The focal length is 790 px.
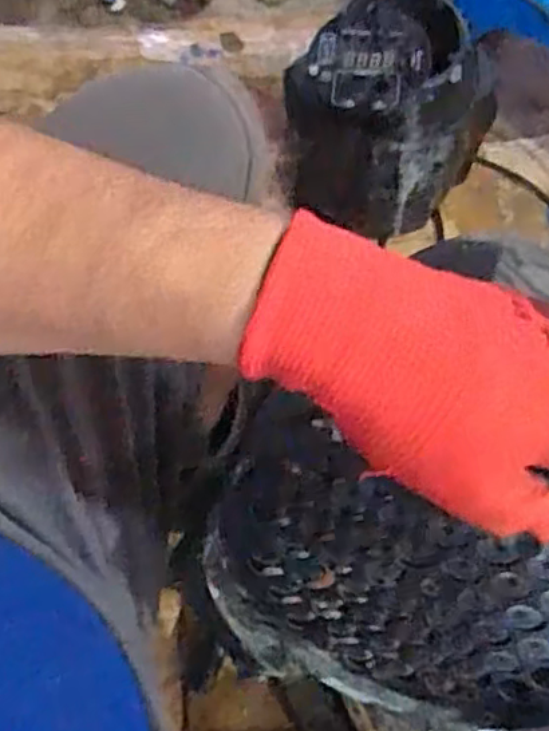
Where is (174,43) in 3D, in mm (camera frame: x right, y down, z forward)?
(-127, -429, 1084)

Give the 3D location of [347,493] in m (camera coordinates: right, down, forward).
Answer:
(0.032, 0.054, 0.332)

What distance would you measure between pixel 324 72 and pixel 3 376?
50.2cm

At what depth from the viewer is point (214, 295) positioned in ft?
0.783

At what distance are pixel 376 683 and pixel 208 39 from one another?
2.984ft

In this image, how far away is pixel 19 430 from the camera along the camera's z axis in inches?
16.03

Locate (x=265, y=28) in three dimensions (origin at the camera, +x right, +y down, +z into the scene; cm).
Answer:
(-0.6, -45.4, 108.4)

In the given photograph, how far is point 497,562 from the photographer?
32.8cm

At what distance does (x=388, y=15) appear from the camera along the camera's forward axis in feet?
2.499

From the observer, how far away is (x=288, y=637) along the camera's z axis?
0.412 meters

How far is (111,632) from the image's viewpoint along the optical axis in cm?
36.8

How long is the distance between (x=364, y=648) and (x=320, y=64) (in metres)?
0.574

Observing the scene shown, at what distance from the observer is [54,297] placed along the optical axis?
0.817ft

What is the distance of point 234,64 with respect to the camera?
3.522 feet

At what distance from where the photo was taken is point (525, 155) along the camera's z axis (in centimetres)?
100.7
